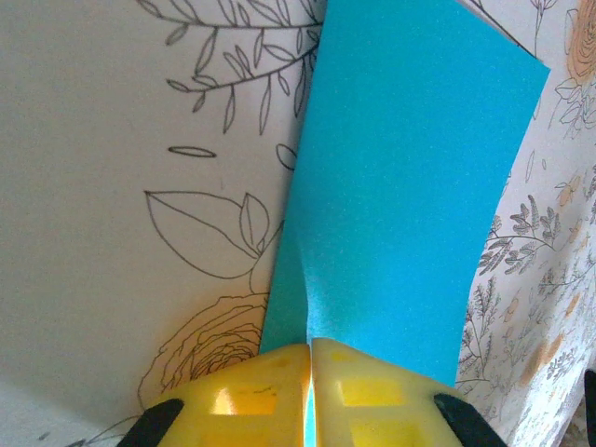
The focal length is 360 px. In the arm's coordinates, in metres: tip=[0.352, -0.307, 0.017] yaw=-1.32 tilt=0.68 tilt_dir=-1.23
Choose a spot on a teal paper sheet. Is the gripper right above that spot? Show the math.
Teal paper sheet: at (425, 97)
Where the gripper would land: (308, 356)
Error right in the picture ≈ 0.034 m
Error up in the picture ≈ 0.061 m
Picture right, in the arm's axes = (cos(yaw), sin(yaw)) = (cos(-1.32), sin(-1.32)) = (0.248, -0.969)
Picture up, in the arm's axes = (-sin(yaw), cos(yaw)) = (0.969, 0.248)
Move = error right · picture right + error up · picture up = 0.034 · (0.248, -0.969) + 0.061 · (0.969, 0.248) = (0.068, -0.018) m
Goal = tip + move = (0.352, -0.307) + (0.068, -0.018) = (0.420, -0.325) m
Distance to move = √(0.068² + (-0.018)²) = 0.070 m
Lined up (within 0.02 m)? 0.070 ≥ 0.02, so no
